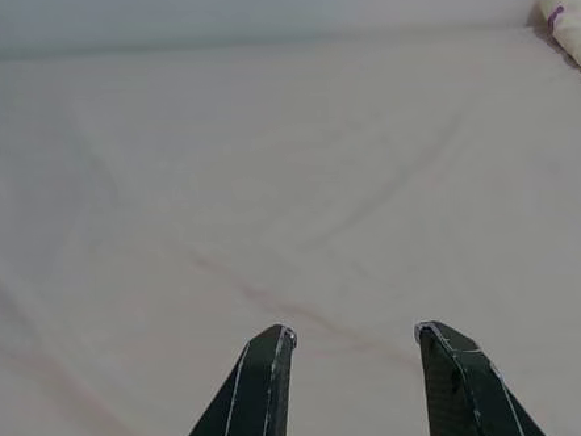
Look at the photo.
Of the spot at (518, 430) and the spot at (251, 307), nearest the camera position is the spot at (518, 430).
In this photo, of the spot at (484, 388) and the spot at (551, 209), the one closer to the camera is the spot at (484, 388).
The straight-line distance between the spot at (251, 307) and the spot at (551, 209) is 35.3 cm.
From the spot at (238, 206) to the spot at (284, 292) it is 13.4 cm.
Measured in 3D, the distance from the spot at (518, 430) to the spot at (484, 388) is 0.9 cm.
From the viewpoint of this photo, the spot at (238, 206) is 60.4 cm away.
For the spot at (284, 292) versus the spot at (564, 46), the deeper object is the spot at (564, 46).
